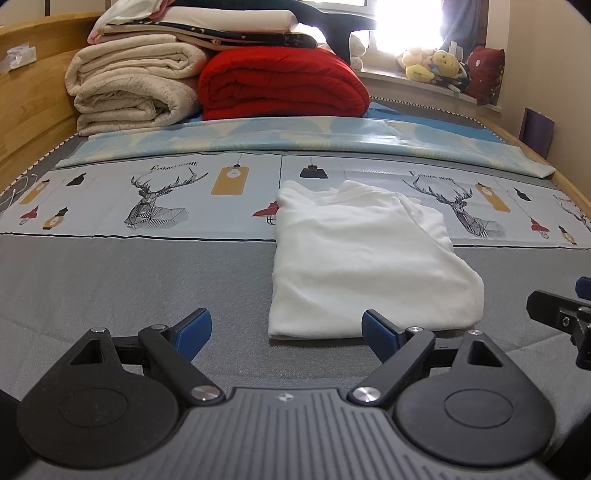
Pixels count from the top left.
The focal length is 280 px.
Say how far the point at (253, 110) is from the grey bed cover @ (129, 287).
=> 740 mm
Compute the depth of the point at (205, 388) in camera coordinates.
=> 62 mm
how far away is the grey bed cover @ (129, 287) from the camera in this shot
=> 322 mm
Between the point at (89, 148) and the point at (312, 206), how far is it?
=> 854 mm
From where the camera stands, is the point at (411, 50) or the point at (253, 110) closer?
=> the point at (253, 110)
